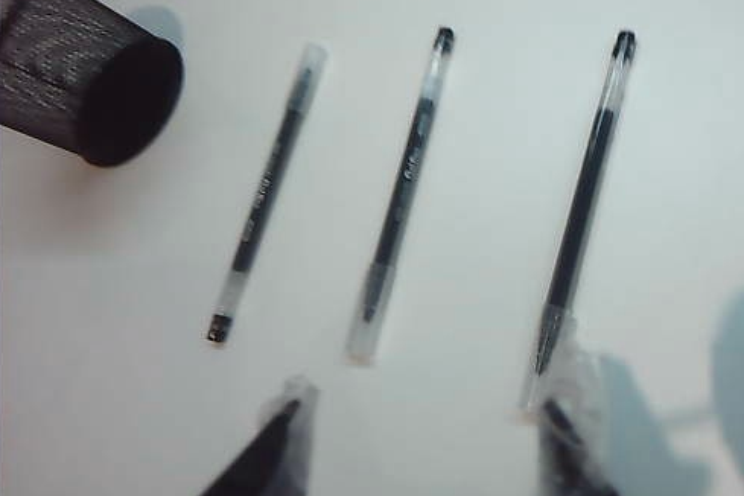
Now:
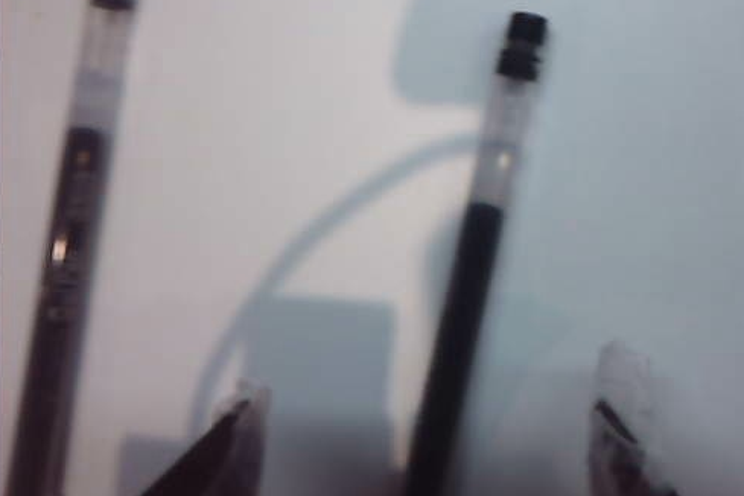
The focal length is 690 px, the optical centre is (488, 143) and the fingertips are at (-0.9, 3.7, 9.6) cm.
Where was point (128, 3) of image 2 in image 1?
[449, 49]
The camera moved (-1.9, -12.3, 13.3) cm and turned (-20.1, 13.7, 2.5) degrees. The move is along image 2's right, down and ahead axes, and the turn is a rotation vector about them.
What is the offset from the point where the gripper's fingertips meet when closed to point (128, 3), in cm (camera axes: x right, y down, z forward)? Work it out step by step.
In image 1: (449, 49)
Lens distortion: small
With the camera's turn undone = (449, 49) rotated by (20.1, -13.7, -2.5) degrees = (249, -228)
Disparity in y = -228 - 3 = -231 px
Pixels from centre = -228 - 143 = -371 px
Depth = (focal length * move down - pixels from centre * move ahead) / disparity = (690 * (-12.3) - (-371) * 13.3) / (-231) = (-8487 - (-4934.3)) / (-231) = -3552.7 / (-231) = 15.4 cm
Right of the camera = (x - centre x) * depth / focal length = (128 - 488) * 15.4 / 690 = -8.0 cm
Down from the camera = (y - centre y) * depth / focal length = (3 - 143) * 15.4 / 690 = -3.1 cm
From the fingertips = (right, down, depth) - fingertips = (-8.0, -3.1, 15.4) - (-0.9, 3.7, 9.6) = (-7.1, -6.8, 5.8) cm
If I closed now, would that point be between the fingertips? no
